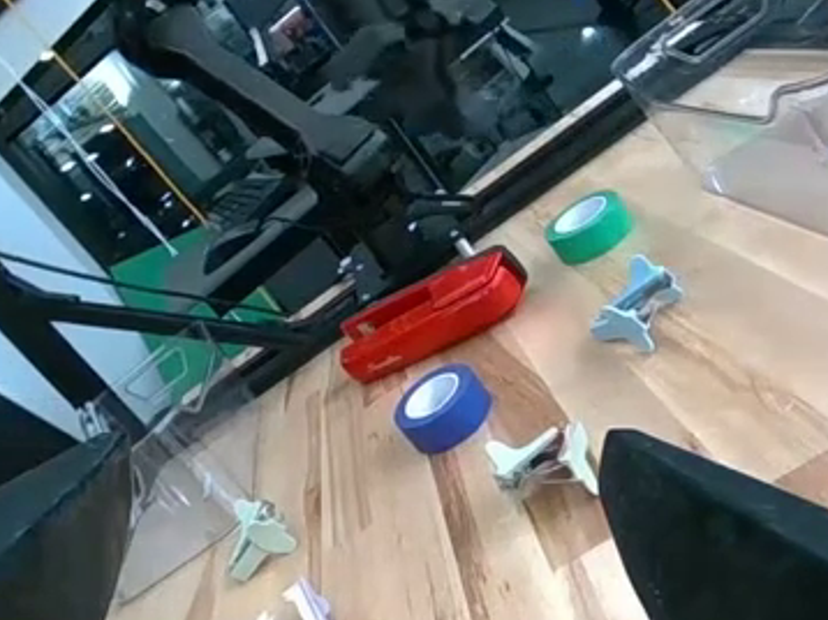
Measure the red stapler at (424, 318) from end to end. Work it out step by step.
True span ≈ 16.9 cm
Edges: (340, 361), (522, 270)
Span in pixels = sqrt((522 - 340)^2 + (361 - 270)^2) = 203 px
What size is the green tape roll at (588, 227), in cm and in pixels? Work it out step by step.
True span ≈ 5.7 cm
Edges: (555, 251), (622, 207)
Span in pixels = sqrt((622 - 555)^2 + (251 - 207)^2) = 80 px
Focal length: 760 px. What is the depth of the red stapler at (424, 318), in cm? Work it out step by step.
Distance = focal length * true span / span in pixels = 760 * 16.9 / 203 = 63.3 cm
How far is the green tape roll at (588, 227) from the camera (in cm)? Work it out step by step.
Distance = focal length * true span / span in pixels = 760 * 5.7 / 80 = 54.1 cm
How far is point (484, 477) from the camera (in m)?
0.436
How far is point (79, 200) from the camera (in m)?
3.607
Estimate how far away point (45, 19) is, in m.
3.427
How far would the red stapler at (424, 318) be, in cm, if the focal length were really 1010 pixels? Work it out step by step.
Distance = focal length * true span / span in pixels = 1010 * 16.9 / 203 = 84.1 cm
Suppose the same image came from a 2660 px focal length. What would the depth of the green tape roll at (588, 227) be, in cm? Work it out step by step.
Distance = focal length * true span / span in pixels = 2660 * 5.7 / 80 = 189.5 cm
